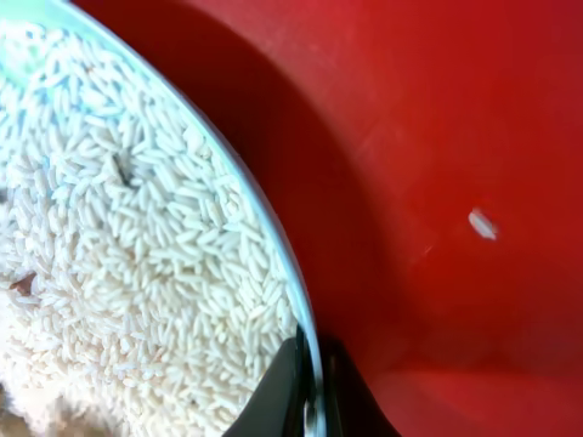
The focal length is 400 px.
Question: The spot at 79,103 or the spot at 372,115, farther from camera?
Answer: The spot at 79,103.

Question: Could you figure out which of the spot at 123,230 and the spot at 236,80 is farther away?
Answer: The spot at 123,230.

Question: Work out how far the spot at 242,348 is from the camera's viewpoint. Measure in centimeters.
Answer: 10.8 cm.

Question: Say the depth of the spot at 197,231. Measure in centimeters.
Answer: 10.5 cm.

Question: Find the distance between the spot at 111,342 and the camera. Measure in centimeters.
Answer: 12.2 cm.

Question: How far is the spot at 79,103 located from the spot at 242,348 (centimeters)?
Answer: 7.9 cm.

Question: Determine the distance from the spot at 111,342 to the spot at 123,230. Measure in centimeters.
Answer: 3.6 cm.

